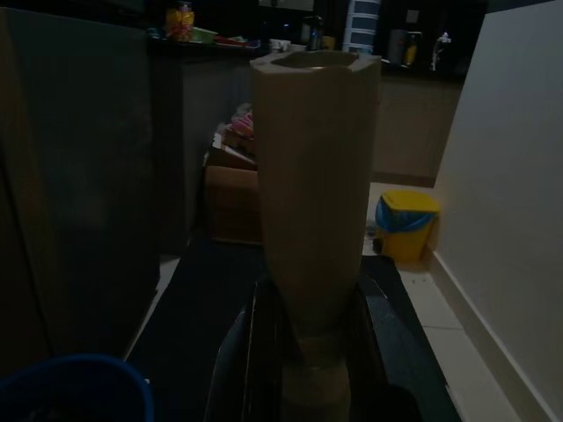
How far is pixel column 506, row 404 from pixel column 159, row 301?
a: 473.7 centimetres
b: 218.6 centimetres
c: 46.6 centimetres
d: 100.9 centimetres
d
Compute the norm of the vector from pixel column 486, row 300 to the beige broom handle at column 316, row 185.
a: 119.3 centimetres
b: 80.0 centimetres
a
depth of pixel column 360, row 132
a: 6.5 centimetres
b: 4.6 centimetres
a
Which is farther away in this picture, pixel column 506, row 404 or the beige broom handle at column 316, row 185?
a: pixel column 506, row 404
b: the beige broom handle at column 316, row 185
a
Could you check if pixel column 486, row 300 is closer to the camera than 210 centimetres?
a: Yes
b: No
a
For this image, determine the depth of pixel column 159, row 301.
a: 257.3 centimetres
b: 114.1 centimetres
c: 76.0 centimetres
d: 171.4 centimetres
b
